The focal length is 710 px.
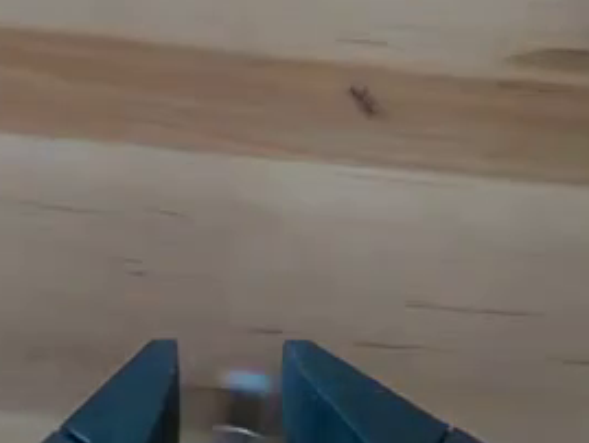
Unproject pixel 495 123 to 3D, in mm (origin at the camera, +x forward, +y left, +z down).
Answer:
(123, -32, -16)

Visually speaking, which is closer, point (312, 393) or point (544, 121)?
point (312, 393)

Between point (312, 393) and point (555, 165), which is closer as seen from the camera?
point (312, 393)

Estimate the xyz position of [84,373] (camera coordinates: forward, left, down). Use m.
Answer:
(0.107, 0.033, 0.024)

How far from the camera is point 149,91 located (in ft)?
0.37

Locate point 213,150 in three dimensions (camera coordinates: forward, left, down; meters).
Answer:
(0.115, 0.013, -0.011)

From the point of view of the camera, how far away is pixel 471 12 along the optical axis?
0.12 meters

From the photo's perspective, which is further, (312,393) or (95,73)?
(95,73)

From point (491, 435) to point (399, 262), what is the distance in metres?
0.03

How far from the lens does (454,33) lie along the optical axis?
0.407 ft

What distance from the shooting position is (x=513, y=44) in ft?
0.41

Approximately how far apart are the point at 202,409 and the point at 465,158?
0.190ft

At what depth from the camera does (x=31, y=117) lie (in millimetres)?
110

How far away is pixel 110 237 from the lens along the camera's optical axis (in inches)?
4.35

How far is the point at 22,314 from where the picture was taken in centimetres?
10.7

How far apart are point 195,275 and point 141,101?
1.15 inches

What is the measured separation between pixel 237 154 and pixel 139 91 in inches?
0.75

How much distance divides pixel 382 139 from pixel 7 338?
0.07 metres

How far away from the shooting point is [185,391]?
0.361 ft

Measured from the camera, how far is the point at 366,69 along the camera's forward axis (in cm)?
12.1
